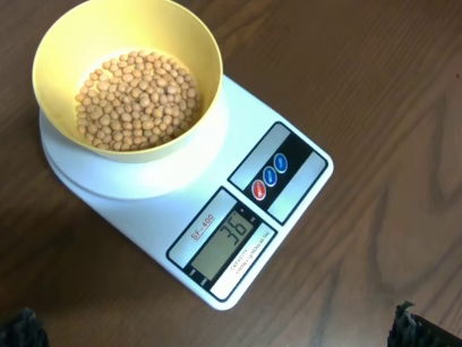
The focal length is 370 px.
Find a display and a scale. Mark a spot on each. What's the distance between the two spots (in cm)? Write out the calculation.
Display: at (233, 231), depth: about 27.4 cm
Scale: at (208, 204), depth: about 27.5 cm
Difference across the image: about 2.7 cm
Depth difference = 27.5 - 27.4 = 0.1 cm
Straight-line distance = sqrt(difference across the image^2 + depth difference^2) = sqrt(2.7^2 + 0.1^2) = 2.7 cm
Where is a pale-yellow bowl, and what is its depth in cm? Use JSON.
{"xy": [105, 28], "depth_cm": 26.3}
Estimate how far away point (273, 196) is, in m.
0.285
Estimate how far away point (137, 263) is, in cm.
28.2
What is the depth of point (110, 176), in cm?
26.0
